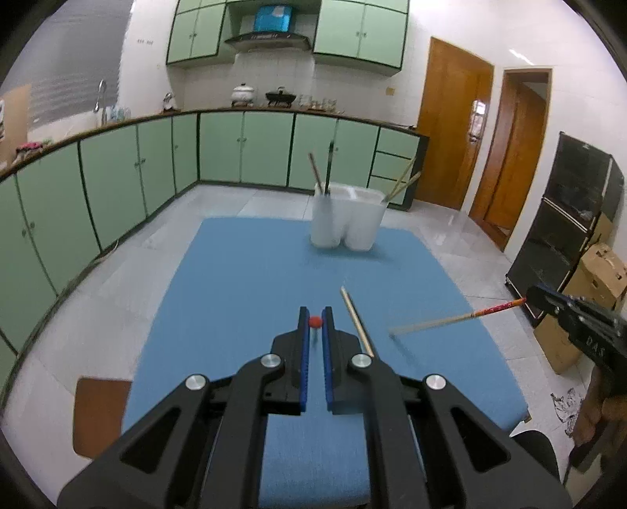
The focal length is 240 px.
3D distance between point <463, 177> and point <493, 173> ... 0.43 m
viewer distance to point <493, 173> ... 2.22 m
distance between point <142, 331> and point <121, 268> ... 0.53 m
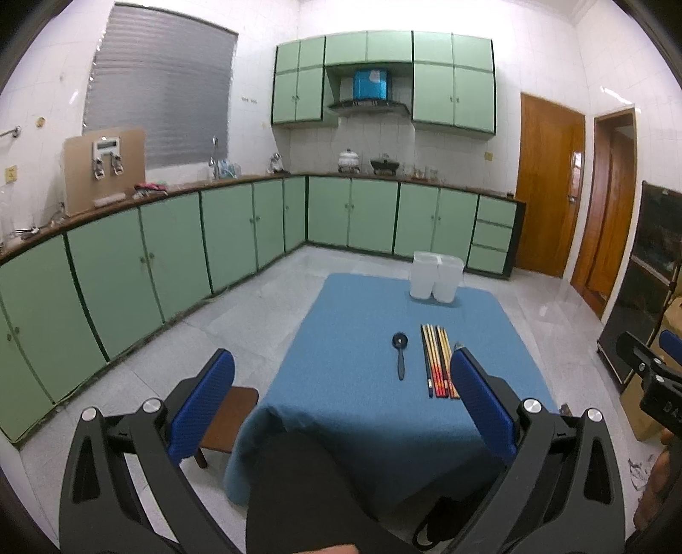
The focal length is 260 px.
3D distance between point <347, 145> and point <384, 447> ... 3.01 m
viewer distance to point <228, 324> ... 1.43 m
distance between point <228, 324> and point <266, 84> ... 2.55 m
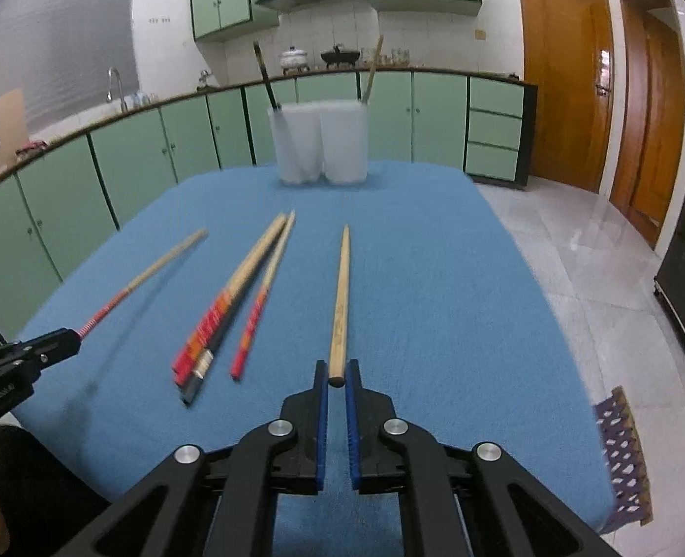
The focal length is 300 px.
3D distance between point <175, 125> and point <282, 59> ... 1.08 m
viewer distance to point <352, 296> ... 0.24 m
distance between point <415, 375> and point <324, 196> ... 0.30 m
